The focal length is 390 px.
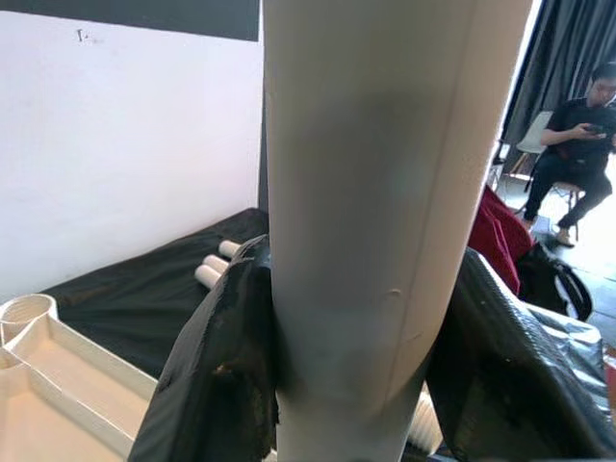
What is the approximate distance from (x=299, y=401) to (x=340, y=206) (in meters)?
0.041

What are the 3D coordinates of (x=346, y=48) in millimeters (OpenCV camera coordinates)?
(4, -23, 50)

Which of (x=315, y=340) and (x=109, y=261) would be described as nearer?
(x=315, y=340)

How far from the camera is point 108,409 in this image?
35.3 centimetres

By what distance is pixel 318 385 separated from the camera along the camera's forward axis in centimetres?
6.9

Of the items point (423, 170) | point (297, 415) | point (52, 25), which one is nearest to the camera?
point (423, 170)

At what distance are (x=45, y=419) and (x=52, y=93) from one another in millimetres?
367

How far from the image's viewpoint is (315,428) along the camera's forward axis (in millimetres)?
76

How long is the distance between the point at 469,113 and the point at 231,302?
1.77 inches

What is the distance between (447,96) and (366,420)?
0.188 ft

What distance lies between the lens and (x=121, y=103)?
549 millimetres

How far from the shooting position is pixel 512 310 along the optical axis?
2.50 inches

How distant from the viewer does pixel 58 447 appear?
31.3cm

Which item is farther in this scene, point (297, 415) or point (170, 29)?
point (170, 29)

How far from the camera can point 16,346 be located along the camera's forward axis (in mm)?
397

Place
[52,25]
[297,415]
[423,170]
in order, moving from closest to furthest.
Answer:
[423,170], [297,415], [52,25]

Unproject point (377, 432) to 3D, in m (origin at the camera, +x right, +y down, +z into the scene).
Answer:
(0.013, 0.039, 0.076)

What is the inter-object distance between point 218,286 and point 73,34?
54.8 centimetres

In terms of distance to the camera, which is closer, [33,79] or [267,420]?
[267,420]

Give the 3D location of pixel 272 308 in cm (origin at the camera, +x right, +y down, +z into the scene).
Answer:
(-0.7, 1.4, 6.9)

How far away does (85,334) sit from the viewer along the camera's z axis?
1.464 feet

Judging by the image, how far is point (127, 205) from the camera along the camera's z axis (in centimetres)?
60.1

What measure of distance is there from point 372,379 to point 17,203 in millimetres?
559
